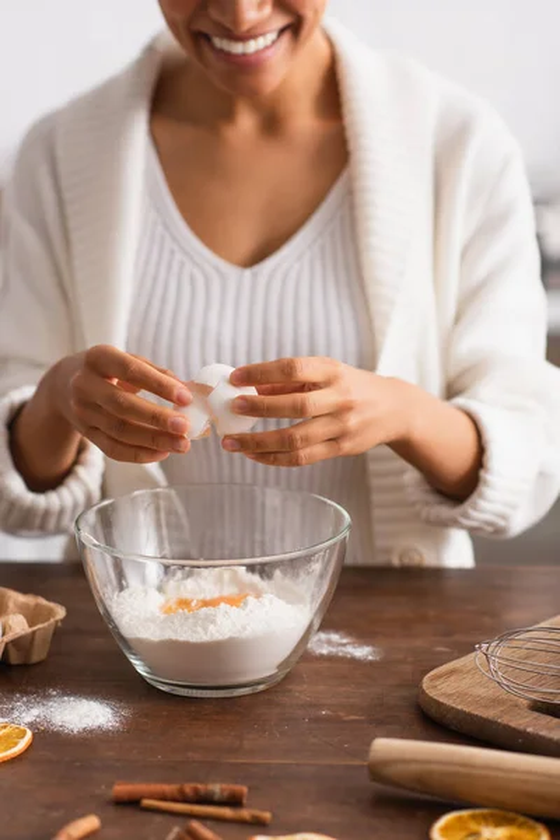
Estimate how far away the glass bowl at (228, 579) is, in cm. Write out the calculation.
Edges: (75, 536), (349, 536)
Actual size ≈ 19.4 cm
Size in the image = 349 − 75 = 274 px
Focal length ≈ 1780 px
Depth = focal length × actual size / size in the image = 1780 × 19.4 / 274 = 126.0 cm
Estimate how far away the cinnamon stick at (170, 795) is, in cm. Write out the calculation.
Edges: (111, 791), (247, 795)
Actual size ≈ 8.3 cm
Size in the image = √((247 − 111)² + (795 − 791)²) = 136 px
Depth = focal length × actual size / size in the image = 1780 × 8.3 / 136 = 108.6 cm
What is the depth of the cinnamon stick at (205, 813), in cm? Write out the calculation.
Edges: (139, 806), (271, 818)
Actual size ≈ 8.0 cm
Size in the image = √((271 − 139)² + (818 − 806)²) = 133 px
Depth = focal length × actual size / size in the image = 1780 × 8.0 / 133 = 107.1 cm
